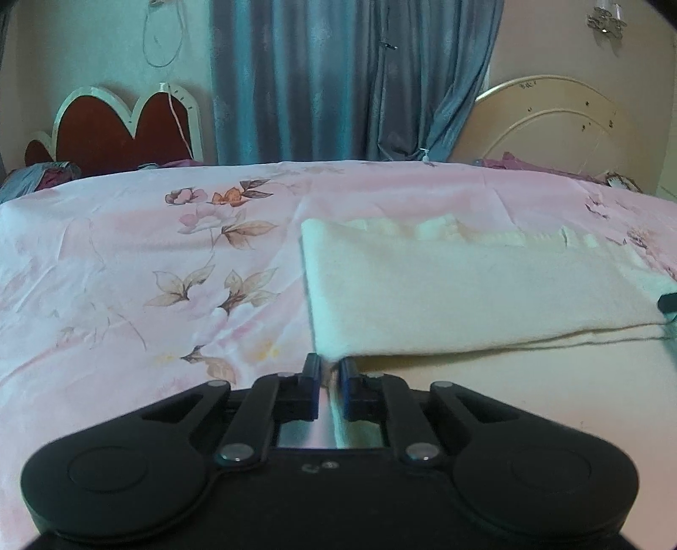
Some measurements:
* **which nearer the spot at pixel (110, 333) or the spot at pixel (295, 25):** The spot at pixel (110, 333)
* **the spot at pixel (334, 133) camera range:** 135.7 cm
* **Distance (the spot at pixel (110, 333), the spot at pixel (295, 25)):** 147.3 cm
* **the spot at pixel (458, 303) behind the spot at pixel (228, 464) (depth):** 13.7 cm
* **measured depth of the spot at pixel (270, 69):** 115.4 cm
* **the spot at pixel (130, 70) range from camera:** 109.4 cm
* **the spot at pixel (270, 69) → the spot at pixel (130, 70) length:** 78.8 cm
